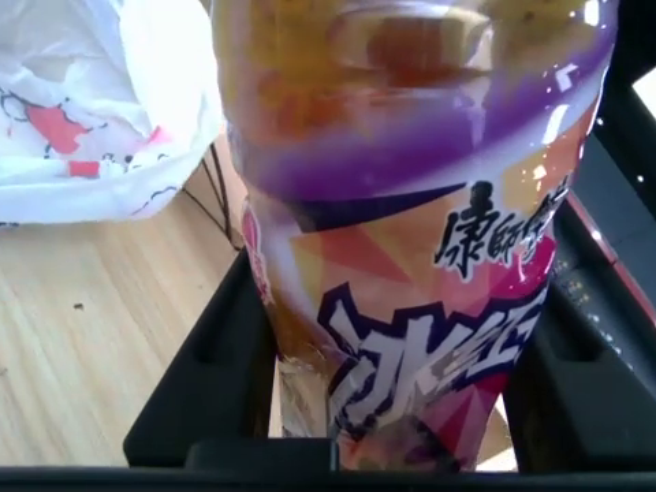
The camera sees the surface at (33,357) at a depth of 22.9 centimeters.
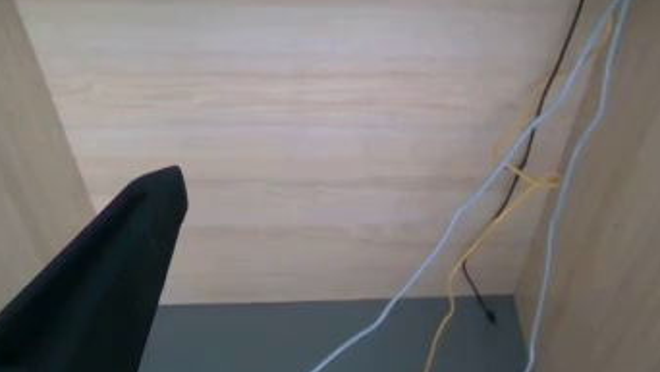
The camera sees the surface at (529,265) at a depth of 115.8 centimeters.
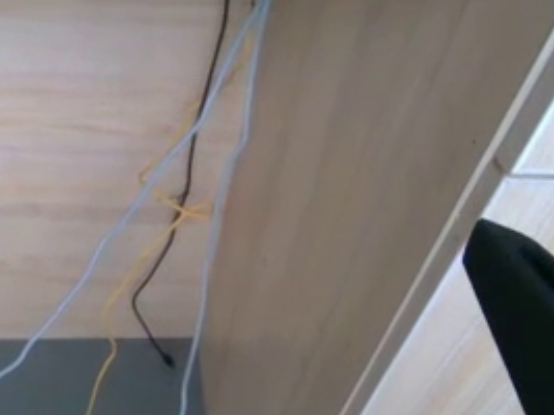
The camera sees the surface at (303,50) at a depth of 73.0 centimeters.
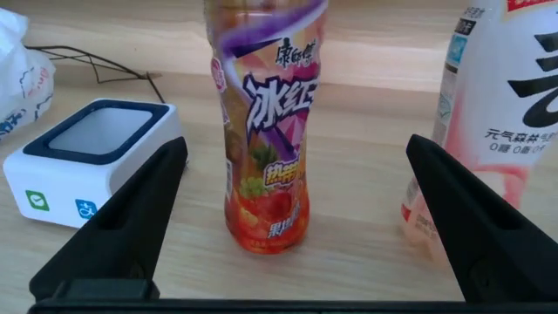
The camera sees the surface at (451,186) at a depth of 9.3 centimeters.
